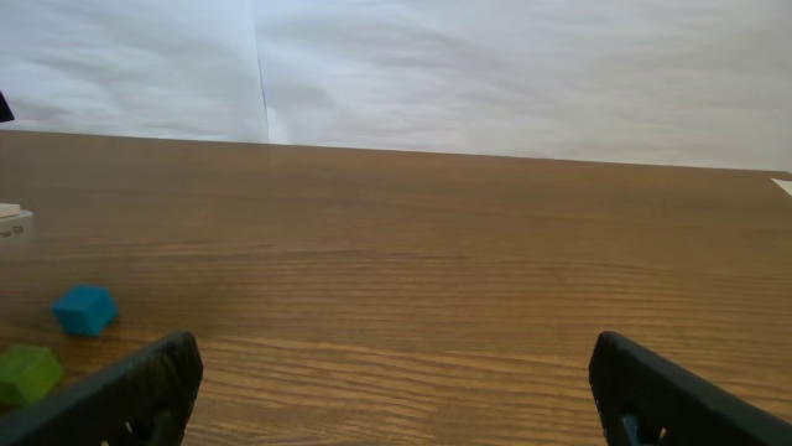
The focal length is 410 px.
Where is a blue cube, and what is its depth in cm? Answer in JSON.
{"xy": [83, 310], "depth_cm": 30.2}
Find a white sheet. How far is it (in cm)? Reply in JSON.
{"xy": [647, 81], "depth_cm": 55.5}
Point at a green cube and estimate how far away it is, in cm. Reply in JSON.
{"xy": [31, 371], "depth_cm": 25.5}
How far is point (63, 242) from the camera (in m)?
0.413
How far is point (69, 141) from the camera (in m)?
0.626
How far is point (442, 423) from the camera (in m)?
0.260
